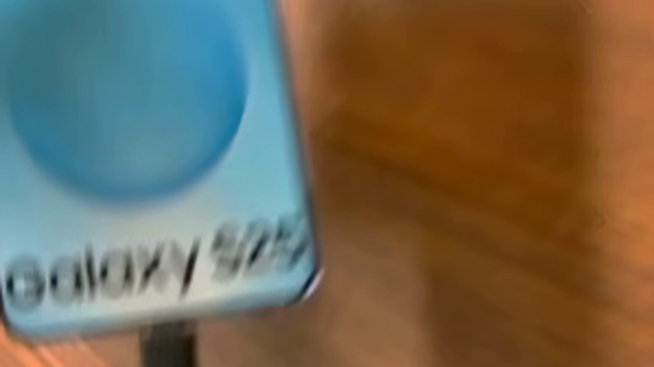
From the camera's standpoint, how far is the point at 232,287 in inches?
5.59

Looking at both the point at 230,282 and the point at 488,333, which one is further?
the point at 488,333

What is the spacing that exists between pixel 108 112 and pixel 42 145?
15 mm

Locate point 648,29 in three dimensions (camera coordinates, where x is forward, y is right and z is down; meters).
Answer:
(0.196, 0.087, -0.042)

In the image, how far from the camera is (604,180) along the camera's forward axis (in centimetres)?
19.6

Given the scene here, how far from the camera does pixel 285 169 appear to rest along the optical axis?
0.471 feet

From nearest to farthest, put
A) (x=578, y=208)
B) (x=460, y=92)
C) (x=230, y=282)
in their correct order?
(x=230, y=282) → (x=578, y=208) → (x=460, y=92)

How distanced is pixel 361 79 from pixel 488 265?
0.076 m

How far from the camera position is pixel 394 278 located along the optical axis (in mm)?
225

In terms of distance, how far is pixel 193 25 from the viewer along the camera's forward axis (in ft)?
0.479

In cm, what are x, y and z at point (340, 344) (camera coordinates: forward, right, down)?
(23.3, 0.4, 5.3)

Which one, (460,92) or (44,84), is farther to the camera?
(460,92)

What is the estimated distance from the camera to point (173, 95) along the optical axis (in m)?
0.145

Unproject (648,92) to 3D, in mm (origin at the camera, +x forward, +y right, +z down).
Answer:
(194, 86, -24)

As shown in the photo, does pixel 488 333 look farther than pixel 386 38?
No

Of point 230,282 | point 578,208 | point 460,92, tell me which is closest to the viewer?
point 230,282

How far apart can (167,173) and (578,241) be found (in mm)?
117

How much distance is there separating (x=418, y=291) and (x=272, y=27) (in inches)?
4.21

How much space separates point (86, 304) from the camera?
14.2 centimetres

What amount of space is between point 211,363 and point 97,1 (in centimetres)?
15.5

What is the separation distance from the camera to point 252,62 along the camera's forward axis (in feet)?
0.476

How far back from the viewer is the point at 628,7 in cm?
20.0

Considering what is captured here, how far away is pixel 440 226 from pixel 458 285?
0.74 inches
